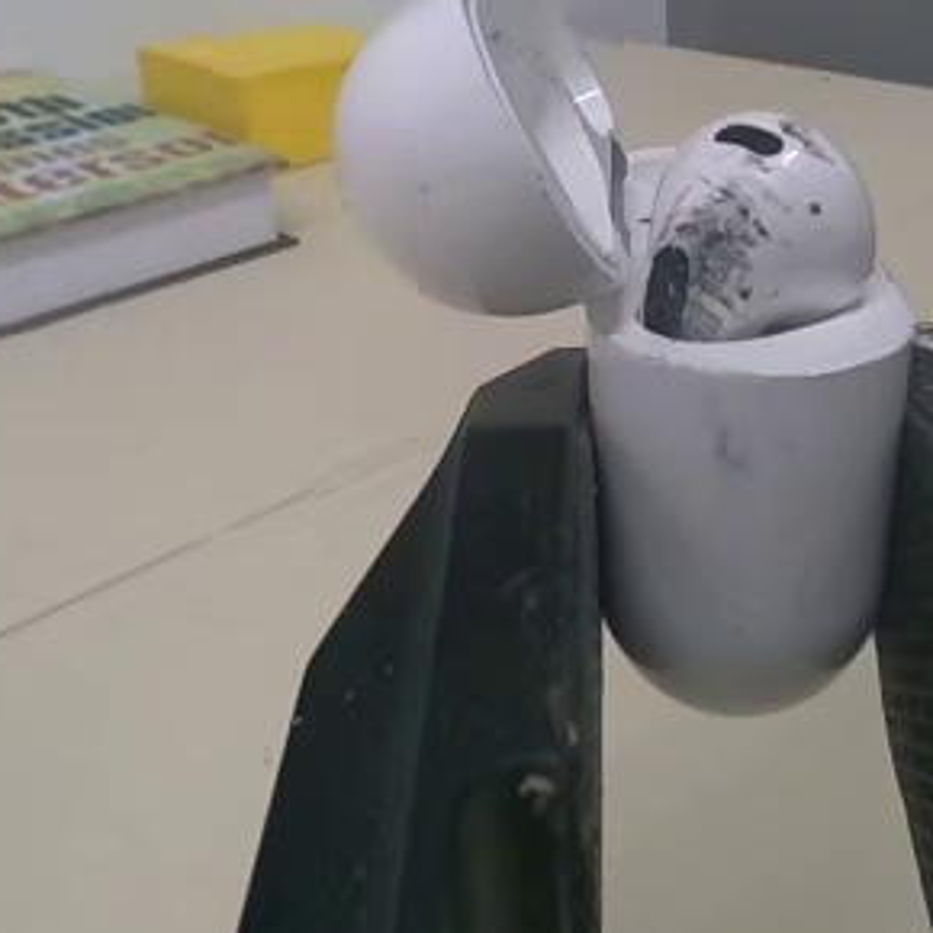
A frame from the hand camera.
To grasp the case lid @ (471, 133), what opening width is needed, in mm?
About 17 millimetres across.
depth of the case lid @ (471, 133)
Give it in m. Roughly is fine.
It's roughly 0.07 metres from the lens.
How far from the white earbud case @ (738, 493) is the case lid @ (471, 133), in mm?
Just about 26 millimetres.
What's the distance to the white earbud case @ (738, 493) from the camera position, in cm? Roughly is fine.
Around 7 centimetres.
